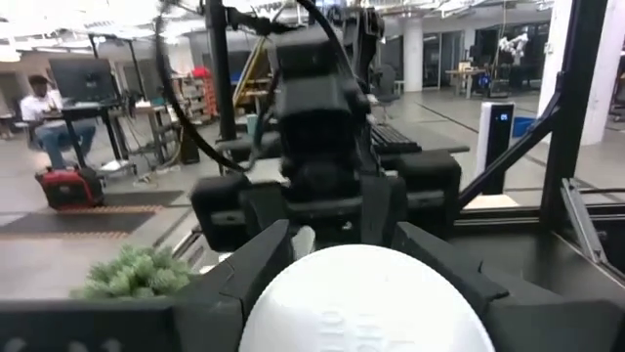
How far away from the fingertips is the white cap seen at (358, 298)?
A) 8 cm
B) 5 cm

B)

